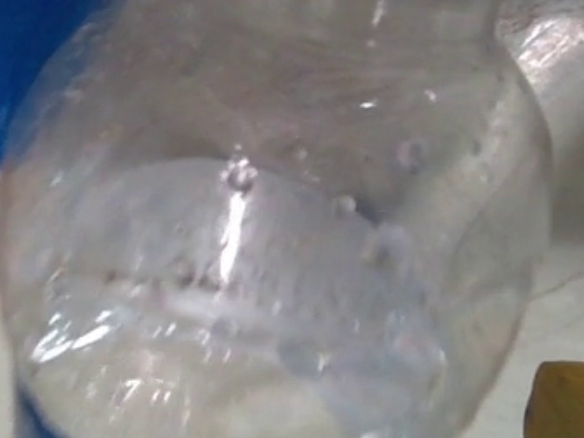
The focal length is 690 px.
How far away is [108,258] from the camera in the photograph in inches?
2.51

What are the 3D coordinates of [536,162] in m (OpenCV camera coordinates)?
(0.033, -0.008, 0.098)

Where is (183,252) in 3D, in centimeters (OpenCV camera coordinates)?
(-1.0, 0.3, 6.3)

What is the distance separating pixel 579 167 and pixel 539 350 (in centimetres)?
4.3

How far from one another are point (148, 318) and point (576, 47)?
0.060 m

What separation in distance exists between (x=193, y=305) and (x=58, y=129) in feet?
0.070

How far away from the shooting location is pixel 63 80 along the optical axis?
6.5 cm

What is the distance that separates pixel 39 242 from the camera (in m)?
0.065

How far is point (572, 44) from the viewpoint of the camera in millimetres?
85

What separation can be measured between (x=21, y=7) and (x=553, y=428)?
0.082m

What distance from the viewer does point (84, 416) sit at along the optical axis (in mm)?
69

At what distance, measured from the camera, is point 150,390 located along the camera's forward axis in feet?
0.220

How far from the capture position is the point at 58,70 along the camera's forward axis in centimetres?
6.5

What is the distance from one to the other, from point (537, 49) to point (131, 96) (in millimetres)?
51

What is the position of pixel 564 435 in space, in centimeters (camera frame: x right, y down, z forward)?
(3.3, 2.7, 9.2)

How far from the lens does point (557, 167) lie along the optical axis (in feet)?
0.323

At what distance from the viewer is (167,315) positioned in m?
0.065
